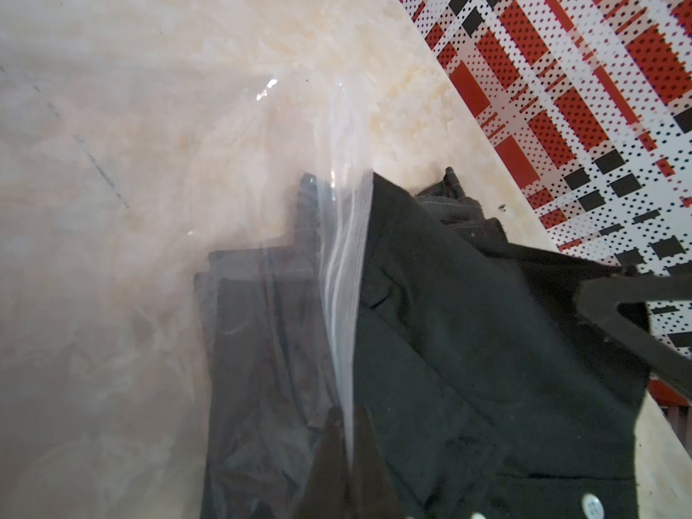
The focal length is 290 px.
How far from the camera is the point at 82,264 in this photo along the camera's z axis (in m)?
0.129

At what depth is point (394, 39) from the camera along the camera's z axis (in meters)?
0.312

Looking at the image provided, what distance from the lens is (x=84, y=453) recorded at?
0.111 meters

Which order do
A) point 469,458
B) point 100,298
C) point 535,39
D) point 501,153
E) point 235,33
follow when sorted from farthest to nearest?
point 501,153 > point 535,39 > point 235,33 > point 469,458 > point 100,298

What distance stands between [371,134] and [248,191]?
0.407ft

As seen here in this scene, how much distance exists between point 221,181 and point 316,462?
150 millimetres

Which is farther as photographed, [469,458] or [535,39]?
[535,39]

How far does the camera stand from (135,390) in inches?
4.87

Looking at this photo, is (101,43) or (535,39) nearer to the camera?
(101,43)

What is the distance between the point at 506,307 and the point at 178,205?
0.624 ft

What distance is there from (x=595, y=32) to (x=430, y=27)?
0.642 feet

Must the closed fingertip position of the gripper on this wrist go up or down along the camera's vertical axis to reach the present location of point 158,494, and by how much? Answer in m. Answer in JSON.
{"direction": "down", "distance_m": 0.039}

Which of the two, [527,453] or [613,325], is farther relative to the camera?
[527,453]

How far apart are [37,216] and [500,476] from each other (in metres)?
0.263

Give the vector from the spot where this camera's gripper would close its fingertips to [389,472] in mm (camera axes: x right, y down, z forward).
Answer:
(23, 51, 53)

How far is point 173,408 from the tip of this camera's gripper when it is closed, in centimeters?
8.3

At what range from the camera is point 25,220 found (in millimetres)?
124

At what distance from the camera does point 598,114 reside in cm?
32.5

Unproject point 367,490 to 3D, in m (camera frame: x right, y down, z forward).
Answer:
(0.005, 0.046, 0.063)

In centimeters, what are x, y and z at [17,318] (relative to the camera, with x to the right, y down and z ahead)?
(-13.0, 2.2, 11.4)

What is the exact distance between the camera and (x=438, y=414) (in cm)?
16.2

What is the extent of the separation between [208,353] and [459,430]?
0.140 m

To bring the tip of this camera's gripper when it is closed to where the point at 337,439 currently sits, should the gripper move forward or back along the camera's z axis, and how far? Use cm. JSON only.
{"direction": "back", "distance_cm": 1.8}

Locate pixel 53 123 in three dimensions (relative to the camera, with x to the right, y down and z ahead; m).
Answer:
(-0.143, -0.062, 0.140)

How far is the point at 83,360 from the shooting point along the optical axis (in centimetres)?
11.9

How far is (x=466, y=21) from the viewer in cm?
37.6

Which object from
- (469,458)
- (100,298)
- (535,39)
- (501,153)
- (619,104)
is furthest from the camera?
(501,153)
